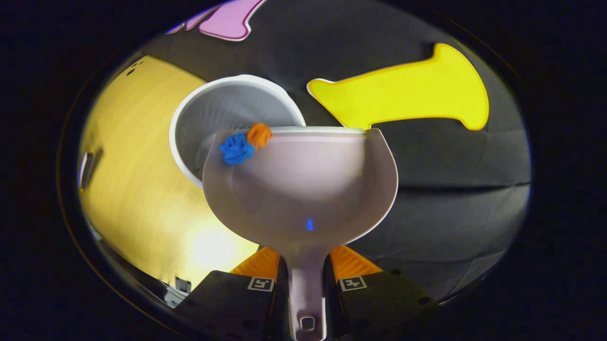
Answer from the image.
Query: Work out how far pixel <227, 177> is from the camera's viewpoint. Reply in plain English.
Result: It's roughly 16.2 centimetres from the lens.
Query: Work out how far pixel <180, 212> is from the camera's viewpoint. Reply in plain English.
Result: It's roughly 28.8 centimetres from the lens.
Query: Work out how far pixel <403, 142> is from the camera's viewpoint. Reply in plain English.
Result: It's roughly 23.6 centimetres from the lens.
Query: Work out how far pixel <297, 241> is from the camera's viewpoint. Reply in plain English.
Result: It's roughly 12.7 centimetres from the lens.
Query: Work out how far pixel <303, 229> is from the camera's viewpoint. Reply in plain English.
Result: It's roughly 15.1 centimetres from the lens.
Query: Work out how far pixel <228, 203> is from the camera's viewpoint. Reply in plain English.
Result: It's roughly 14.3 centimetres from the lens.
